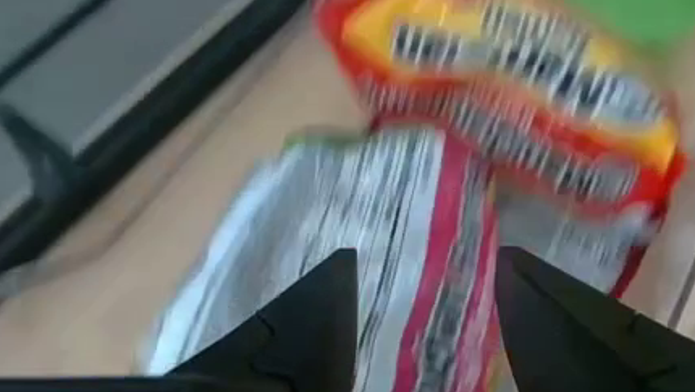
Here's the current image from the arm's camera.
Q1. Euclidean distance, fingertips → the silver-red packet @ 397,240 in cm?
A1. approx. 5.3 cm

